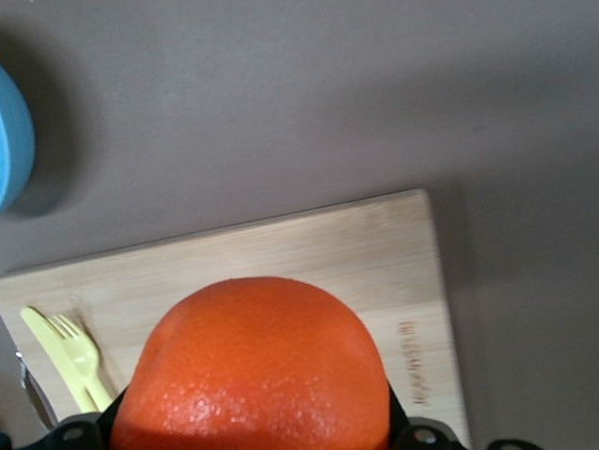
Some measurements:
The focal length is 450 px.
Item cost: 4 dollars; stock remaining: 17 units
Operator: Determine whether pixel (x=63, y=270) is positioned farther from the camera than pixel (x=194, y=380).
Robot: yes
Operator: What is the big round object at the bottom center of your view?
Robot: An orange
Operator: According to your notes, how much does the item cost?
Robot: 4 dollars
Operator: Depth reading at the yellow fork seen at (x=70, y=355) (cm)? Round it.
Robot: 33 cm
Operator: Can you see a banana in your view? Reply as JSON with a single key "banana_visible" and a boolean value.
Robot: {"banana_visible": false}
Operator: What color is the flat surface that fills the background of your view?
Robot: Grey
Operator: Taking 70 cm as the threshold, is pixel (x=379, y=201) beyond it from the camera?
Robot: no
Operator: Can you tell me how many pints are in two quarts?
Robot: 4 pints
